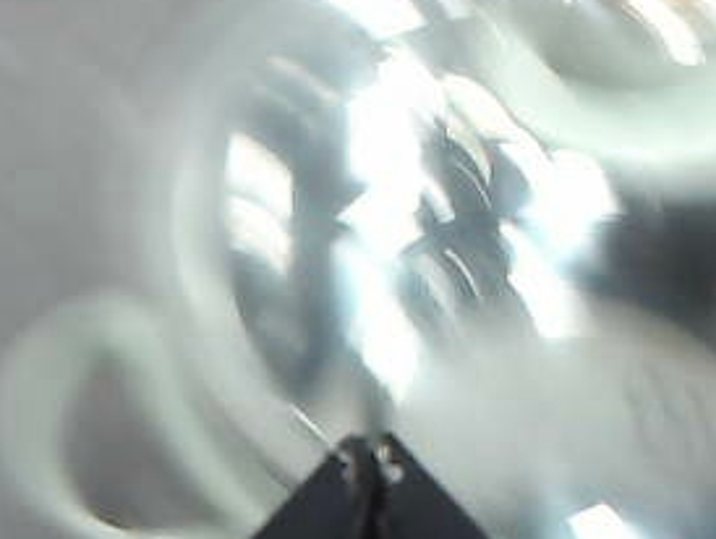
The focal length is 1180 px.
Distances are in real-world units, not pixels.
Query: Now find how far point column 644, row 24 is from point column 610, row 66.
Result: 0.012 m.
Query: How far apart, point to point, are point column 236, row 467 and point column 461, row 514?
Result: 0.141 m.
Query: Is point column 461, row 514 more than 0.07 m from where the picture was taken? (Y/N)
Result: Y.
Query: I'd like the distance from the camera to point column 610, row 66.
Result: 0.245 m.
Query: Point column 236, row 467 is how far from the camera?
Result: 0.244 m.
